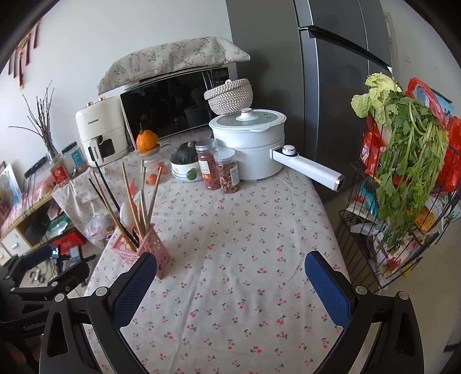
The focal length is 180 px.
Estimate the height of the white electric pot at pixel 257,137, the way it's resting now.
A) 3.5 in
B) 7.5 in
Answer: B
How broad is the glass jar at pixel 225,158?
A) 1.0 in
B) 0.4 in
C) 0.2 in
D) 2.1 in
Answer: D
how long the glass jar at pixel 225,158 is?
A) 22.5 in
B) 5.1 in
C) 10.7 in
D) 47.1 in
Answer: B
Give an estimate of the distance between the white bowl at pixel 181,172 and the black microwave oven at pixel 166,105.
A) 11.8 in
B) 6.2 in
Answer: A
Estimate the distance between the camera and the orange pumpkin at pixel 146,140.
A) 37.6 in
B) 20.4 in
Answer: B
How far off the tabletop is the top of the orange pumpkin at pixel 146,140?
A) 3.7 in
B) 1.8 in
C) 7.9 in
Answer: C
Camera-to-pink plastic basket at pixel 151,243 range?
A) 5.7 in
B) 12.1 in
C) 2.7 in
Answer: B
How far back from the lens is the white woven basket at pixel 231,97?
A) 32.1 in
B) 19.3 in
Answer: B
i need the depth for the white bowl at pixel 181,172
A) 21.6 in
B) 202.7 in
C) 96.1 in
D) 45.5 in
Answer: A
